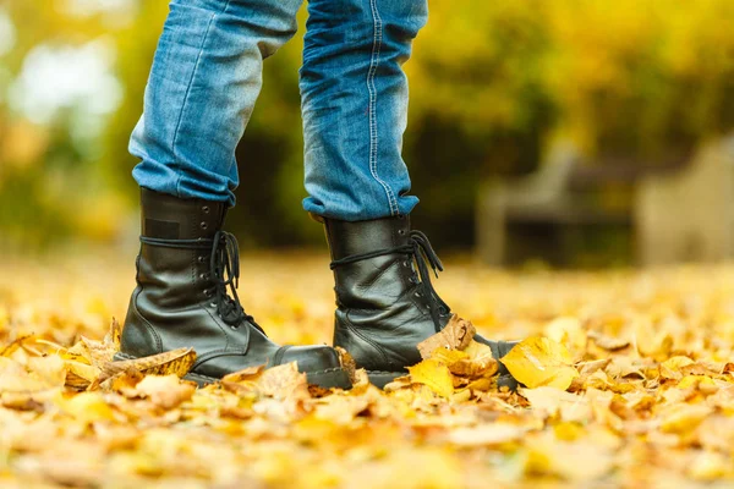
- bigger in real life the boot sole @ (312, 378) or the brown dry leaf @ (151, 366): The boot sole
- line length the boot sole @ (312, 378) to the brown dry leaf @ (151, 366): 0.20m
- the black leather boot @ (203, 298) actual length: 0.33m
